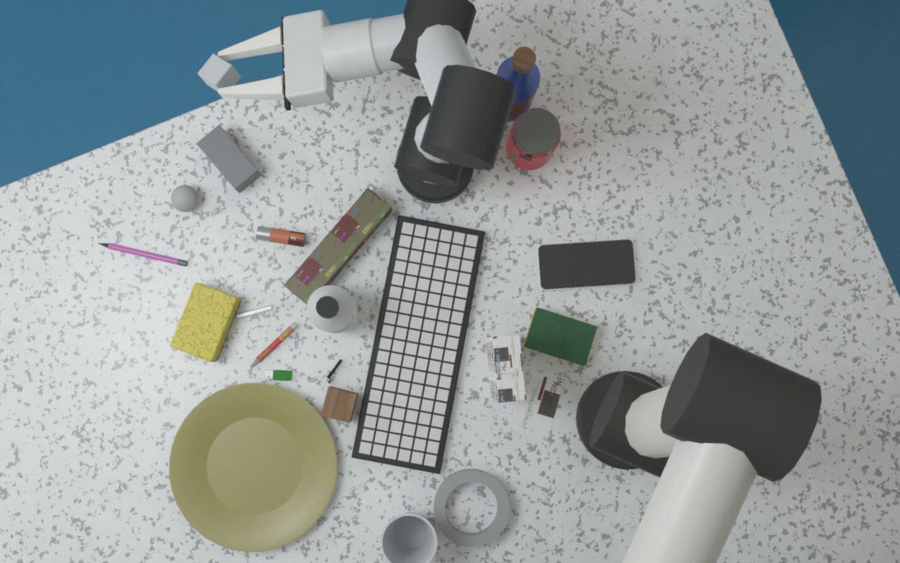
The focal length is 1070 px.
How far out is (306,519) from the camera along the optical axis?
1525 mm

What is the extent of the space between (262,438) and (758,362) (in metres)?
0.787

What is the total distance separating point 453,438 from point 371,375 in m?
0.151

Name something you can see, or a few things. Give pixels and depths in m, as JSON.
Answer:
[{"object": "phone", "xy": [586, 264], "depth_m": 1.564}]

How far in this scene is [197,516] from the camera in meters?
1.522

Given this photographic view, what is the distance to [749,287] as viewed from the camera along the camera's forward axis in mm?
1574

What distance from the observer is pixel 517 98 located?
1446 mm

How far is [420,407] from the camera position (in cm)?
154.0

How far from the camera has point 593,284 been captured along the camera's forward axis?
5.125ft

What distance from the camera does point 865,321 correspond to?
1574mm

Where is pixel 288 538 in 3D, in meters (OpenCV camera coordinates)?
(-0.230, 0.366, 1.521)

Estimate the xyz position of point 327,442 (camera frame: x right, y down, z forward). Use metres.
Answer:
(-0.176, 0.231, 1.531)

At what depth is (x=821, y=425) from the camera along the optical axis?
156.2cm

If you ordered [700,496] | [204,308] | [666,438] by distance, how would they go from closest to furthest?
[700,496]
[666,438]
[204,308]

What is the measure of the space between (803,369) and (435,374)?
21.31 inches

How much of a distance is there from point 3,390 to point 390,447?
567 millimetres

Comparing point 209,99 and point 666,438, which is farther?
point 209,99
